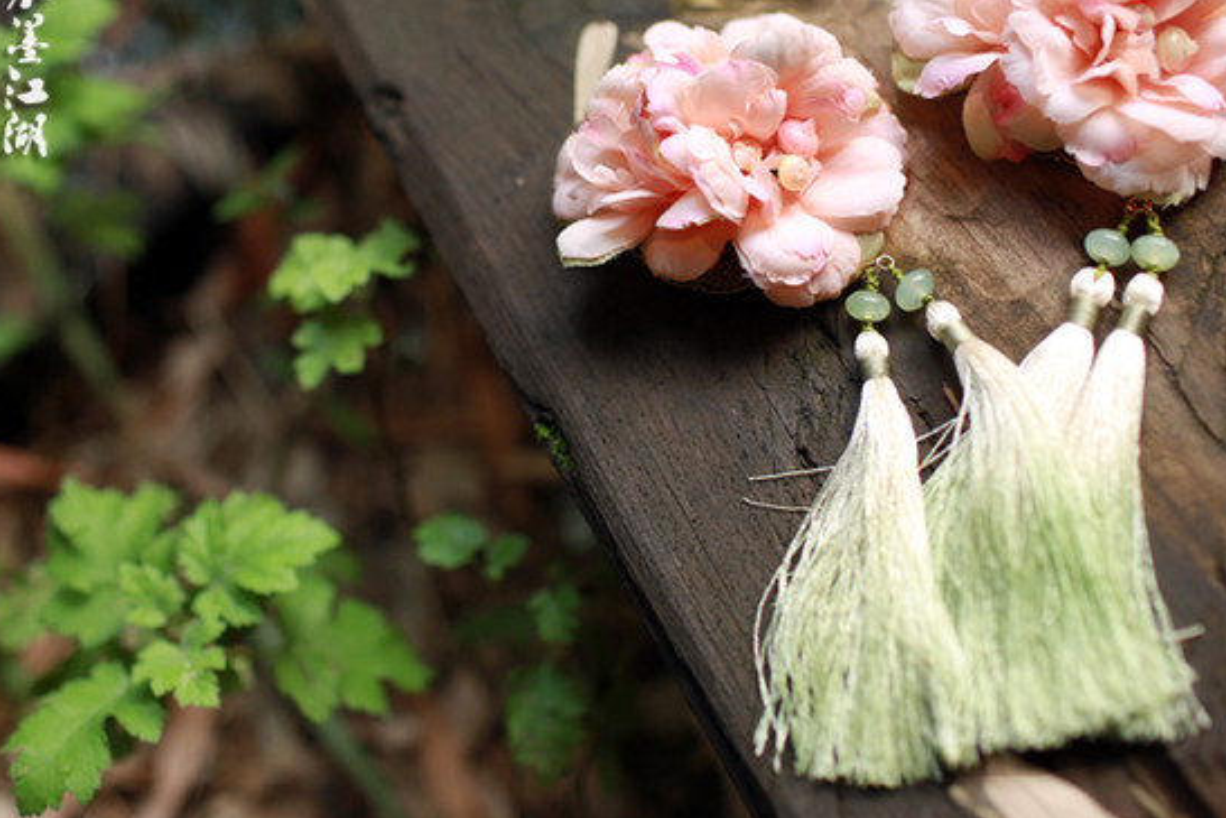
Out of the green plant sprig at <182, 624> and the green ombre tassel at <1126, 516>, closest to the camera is the green ombre tassel.
